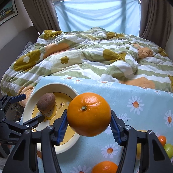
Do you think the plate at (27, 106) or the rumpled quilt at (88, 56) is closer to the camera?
plate

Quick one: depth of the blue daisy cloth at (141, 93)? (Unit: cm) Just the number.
21.0

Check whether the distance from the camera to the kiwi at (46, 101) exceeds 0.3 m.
no

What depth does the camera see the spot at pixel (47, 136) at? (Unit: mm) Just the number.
59

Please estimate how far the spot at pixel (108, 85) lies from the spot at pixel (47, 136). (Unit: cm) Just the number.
22.0

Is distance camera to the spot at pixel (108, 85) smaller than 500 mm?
yes

